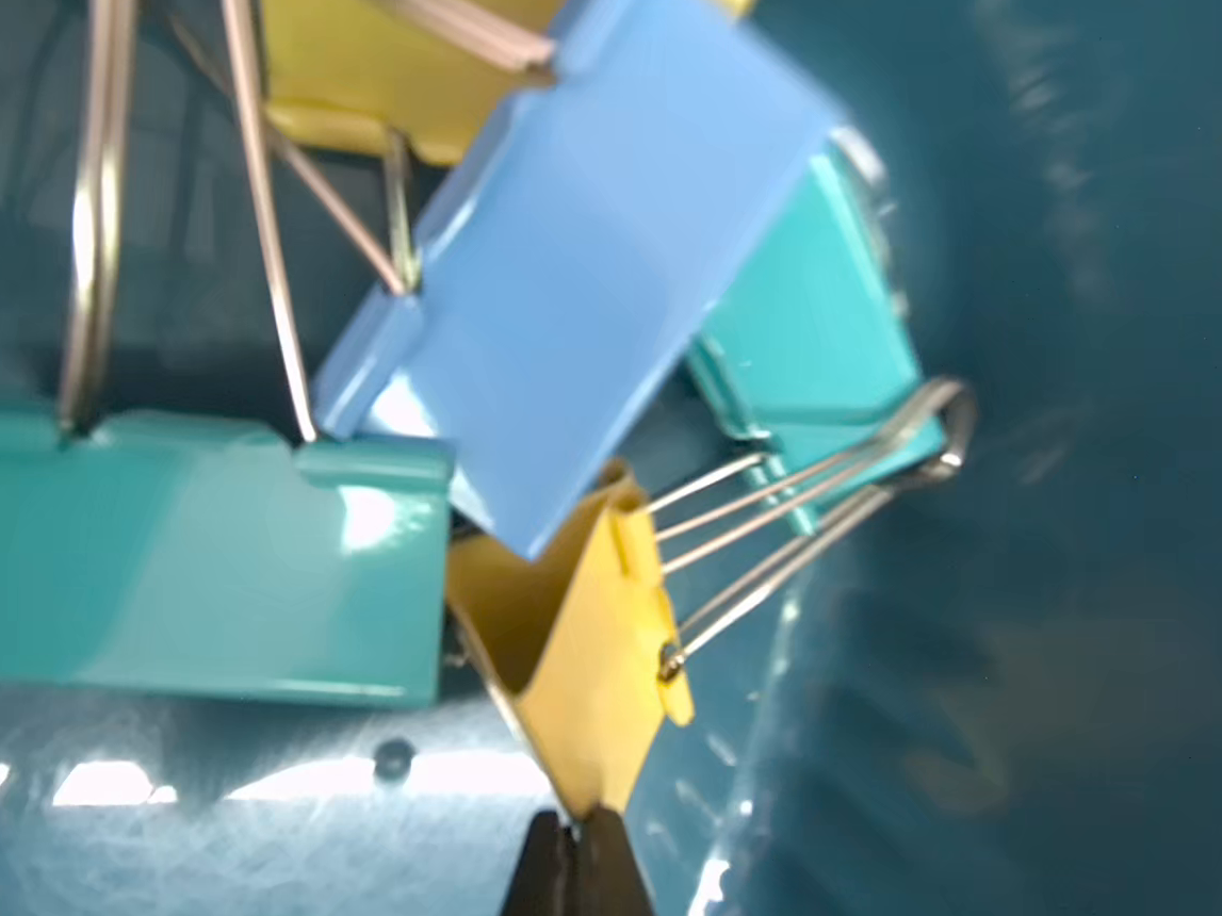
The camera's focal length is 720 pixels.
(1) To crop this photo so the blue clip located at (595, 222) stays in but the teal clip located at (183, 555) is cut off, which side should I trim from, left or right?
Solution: left
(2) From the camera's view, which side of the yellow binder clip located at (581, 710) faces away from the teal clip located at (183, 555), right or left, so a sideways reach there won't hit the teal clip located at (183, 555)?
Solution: right
